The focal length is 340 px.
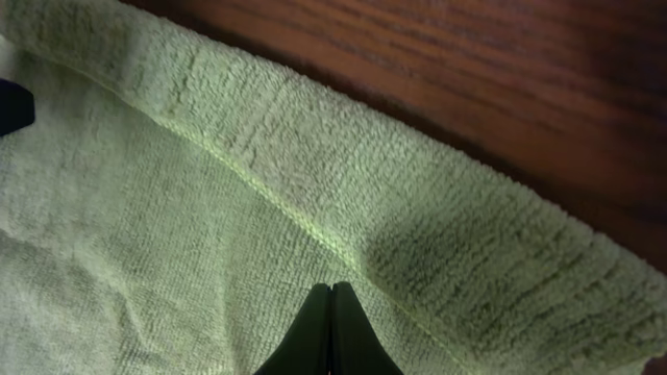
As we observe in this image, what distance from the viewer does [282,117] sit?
0.405ft

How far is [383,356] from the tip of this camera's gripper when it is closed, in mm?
38

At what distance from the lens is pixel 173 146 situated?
14.3cm

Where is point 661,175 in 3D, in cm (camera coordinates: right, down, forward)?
(10.2, -0.3, 10.4)

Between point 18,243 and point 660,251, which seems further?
point 18,243

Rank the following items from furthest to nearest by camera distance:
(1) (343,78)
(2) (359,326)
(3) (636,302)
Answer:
(1) (343,78) → (3) (636,302) → (2) (359,326)

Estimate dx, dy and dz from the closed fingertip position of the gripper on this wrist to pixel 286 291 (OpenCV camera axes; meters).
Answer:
(-0.017, 0.005, 0.032)

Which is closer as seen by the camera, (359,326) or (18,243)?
(359,326)

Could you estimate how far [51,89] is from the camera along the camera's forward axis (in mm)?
163

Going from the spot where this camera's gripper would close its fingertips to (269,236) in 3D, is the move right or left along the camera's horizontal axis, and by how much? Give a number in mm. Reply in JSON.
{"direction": "left", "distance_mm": 23}

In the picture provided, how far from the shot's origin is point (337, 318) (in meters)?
0.07

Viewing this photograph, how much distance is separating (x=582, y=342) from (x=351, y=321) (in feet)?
0.25

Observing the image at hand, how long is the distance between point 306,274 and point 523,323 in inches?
2.84

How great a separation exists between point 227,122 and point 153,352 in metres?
0.10

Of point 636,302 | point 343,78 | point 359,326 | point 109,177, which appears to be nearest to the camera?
point 359,326

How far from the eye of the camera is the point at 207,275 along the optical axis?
5.35 inches

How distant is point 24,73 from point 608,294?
0.26 metres

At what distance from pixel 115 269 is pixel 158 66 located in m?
0.09

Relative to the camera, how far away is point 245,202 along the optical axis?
13.4 centimetres

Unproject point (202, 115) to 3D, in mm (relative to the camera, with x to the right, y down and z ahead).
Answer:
(-51, -28, 135)

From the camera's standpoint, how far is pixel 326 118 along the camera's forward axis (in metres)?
0.12

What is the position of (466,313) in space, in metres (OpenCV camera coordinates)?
(0.044, 0.041, 0.108)

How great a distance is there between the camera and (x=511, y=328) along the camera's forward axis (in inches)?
4.08

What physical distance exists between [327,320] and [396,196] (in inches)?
2.10

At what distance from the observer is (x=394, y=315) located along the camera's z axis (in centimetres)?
11.8

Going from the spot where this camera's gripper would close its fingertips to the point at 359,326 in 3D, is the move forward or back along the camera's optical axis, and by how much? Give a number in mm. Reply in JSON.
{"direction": "back", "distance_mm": 27}

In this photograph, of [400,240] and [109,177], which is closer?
[400,240]
